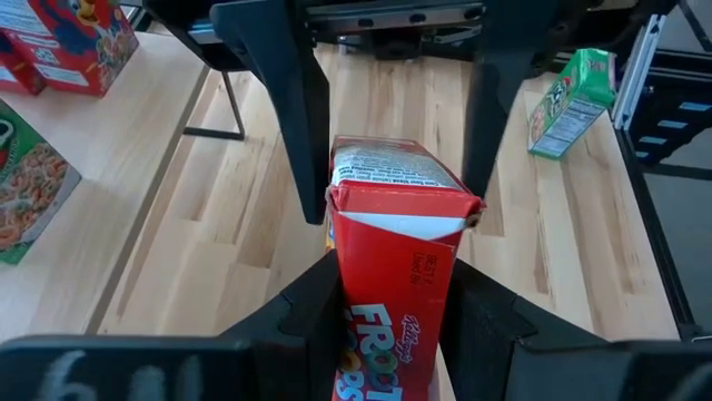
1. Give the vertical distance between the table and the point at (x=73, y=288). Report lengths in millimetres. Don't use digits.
one hundred forty-seven millimetres
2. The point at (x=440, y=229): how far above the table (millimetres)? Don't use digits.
three hundred eleven millimetres
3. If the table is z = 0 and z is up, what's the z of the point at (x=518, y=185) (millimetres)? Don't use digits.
zero millimetres
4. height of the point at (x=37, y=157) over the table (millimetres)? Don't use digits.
one hundred eighty-six millimetres
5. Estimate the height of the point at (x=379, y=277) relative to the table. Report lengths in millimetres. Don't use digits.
three hundred three millimetres
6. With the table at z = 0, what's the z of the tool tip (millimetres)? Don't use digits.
two hundred seventy-nine millimetres
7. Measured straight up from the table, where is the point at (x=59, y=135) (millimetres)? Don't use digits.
one hundred forty-eight millimetres
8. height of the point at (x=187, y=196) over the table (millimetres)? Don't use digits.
zero millimetres
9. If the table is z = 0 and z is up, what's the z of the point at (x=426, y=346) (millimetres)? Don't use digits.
two hundred ninety-one millimetres
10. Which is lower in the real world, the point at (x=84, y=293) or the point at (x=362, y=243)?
the point at (x=84, y=293)
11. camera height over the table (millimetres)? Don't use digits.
three hundred eighty-three millimetres
